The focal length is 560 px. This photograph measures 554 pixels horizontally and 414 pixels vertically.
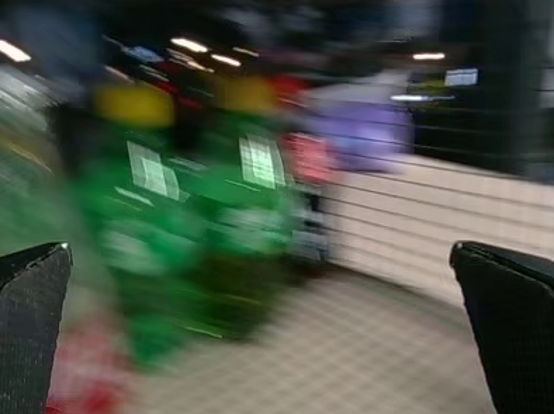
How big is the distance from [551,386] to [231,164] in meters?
0.256

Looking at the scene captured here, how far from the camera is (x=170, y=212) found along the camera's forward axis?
298mm

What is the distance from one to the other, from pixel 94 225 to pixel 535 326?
237 mm

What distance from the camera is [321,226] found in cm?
41.0

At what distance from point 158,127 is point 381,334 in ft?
0.631

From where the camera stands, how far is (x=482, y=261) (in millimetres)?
97

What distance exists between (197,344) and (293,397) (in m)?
0.078

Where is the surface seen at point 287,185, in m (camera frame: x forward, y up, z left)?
(0.341, 0.013, -0.006)

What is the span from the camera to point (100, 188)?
0.910 ft

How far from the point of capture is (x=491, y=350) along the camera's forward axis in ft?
0.309

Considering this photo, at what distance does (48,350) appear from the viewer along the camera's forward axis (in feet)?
0.284

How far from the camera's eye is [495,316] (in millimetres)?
92

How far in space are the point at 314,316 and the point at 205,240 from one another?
0.102 m

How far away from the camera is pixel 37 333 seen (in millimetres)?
82

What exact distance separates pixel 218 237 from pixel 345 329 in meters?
0.107

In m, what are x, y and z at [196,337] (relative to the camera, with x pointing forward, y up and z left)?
(0.347, -0.083, 0.051)

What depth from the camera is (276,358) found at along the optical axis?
0.333 metres

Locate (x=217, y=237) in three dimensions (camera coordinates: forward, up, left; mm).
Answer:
(329, -18, 36)
